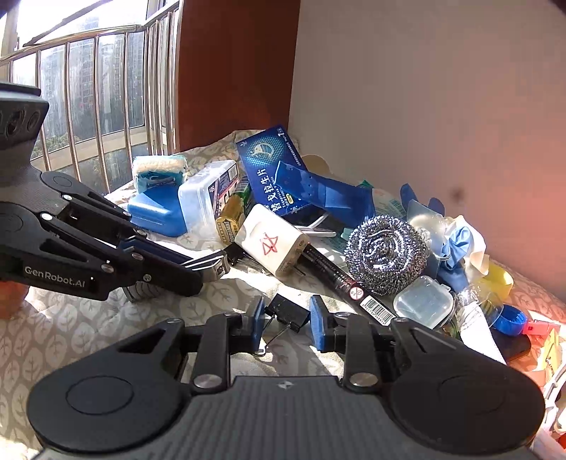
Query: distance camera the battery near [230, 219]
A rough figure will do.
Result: 9 in
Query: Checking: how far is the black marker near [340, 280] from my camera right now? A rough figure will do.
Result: 7 in
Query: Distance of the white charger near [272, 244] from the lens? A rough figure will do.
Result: 8 in
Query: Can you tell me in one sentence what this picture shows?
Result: Black robot grippers reach toward a jumbled pile of small household items on a patterned cloth, with a metal railing and a window in the background.
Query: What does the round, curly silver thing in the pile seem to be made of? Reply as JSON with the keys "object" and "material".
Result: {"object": "round, curly silver thing", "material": "metal"}
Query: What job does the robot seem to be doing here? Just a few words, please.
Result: Picking items from a pile
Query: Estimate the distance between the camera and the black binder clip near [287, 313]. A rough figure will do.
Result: 6 in
